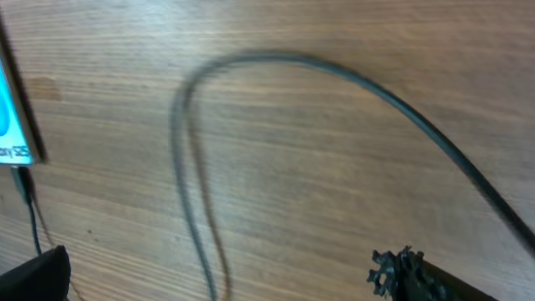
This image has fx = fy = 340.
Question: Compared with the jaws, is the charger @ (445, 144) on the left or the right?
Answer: right

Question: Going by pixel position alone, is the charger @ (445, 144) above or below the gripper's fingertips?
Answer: above

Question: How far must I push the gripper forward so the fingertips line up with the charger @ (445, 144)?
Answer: about 6.3 centimeters

